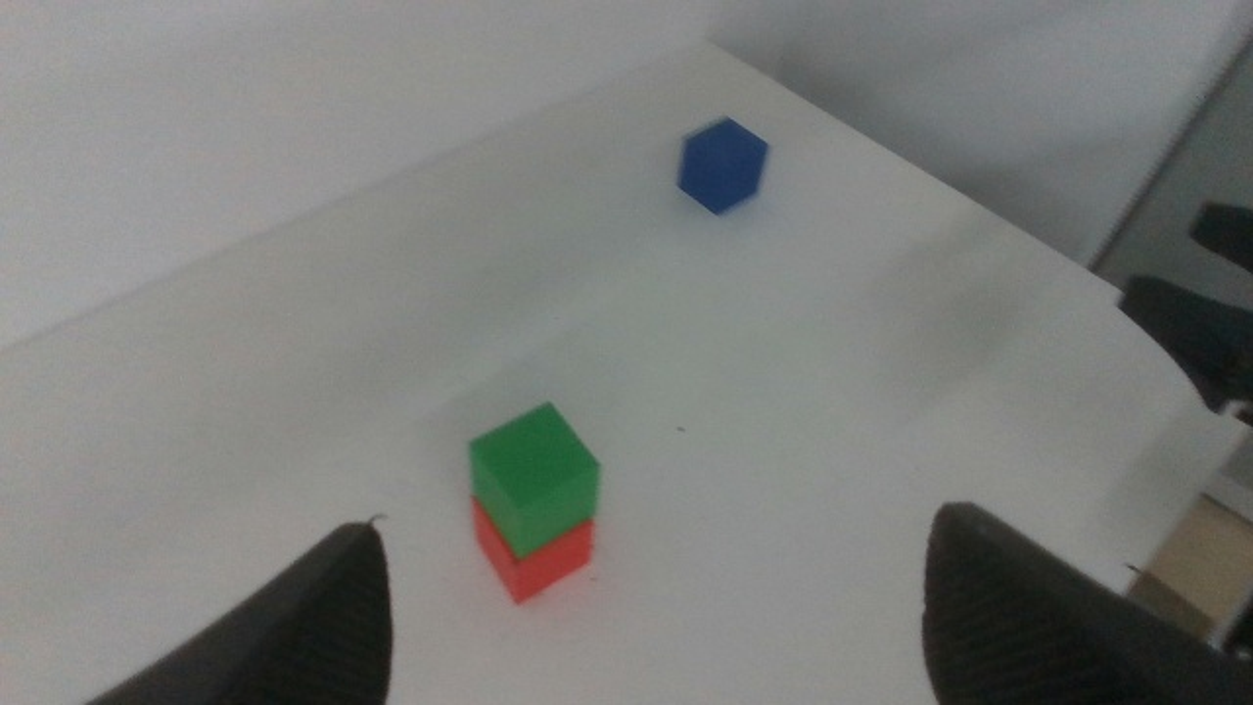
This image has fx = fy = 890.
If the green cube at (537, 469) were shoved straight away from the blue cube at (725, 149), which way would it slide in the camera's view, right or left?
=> left
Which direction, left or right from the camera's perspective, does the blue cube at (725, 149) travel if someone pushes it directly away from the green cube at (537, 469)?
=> right
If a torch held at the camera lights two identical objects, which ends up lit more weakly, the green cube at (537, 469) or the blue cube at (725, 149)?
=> the blue cube
